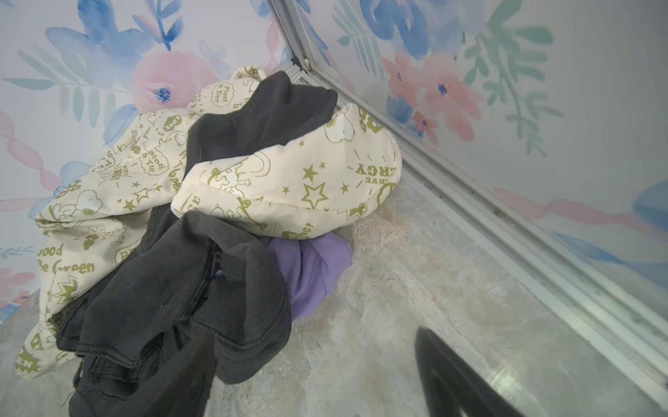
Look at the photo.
How far ahead of the fingertips, along the approach axis, is the cloth at (297, 190)? Reply in plain English.
Answer:
The remaining forward travel before the fingers are even with the cloth at (297, 190) is 0.142 metres.
Fingertips to the dark garment at (286, 109), what's the distance? Reply in plain English.
Answer:
The gap from the gripper tips to the dark garment at (286, 109) is around 0.292 metres.
Sideways move to line up with the cloth at (297, 190), please. Reply in plain English.
Answer:
Compared with the fingertips, the cloth at (297, 190) sits off to the side by 0.015 metres to the left.
